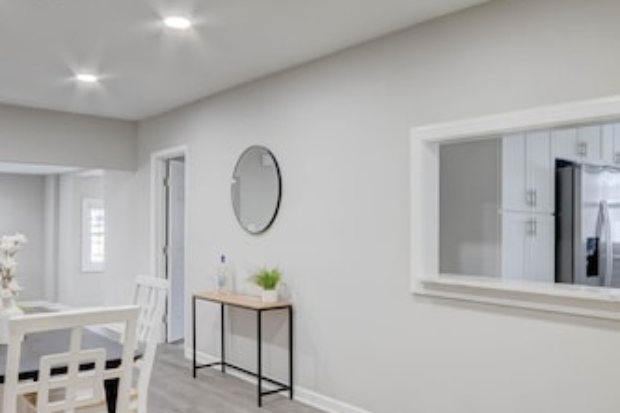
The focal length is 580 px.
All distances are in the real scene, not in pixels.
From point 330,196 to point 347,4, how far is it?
1.34 m

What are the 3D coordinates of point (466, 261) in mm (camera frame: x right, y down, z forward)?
(1124, 395, 3993)

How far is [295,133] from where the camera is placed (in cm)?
433

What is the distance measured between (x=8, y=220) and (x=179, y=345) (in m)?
4.98

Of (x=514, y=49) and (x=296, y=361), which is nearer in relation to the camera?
(x=514, y=49)

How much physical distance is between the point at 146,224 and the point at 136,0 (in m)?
3.55

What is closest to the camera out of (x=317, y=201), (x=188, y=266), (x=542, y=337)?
(x=542, y=337)

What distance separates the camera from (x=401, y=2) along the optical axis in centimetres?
305

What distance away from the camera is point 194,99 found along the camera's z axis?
5589 millimetres

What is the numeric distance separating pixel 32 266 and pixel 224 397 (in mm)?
6846

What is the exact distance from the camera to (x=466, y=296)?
3016 mm

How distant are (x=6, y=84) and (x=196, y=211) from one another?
1.83 m

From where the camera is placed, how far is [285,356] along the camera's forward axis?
172 inches

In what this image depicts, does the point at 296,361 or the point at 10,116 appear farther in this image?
the point at 10,116

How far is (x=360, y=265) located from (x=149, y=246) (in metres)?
3.29

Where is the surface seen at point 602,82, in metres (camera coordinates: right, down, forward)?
(1.29, -0.55, 2.45)

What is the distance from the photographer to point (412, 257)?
335 centimetres

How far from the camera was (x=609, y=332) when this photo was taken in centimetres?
238

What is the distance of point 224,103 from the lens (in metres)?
5.21

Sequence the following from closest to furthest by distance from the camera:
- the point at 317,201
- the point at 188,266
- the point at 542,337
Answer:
the point at 542,337
the point at 317,201
the point at 188,266

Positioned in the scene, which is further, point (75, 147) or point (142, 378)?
point (75, 147)

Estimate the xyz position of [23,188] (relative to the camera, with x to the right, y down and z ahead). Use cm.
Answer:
(-454, -25, 988)

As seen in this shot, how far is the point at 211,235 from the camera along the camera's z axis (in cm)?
536
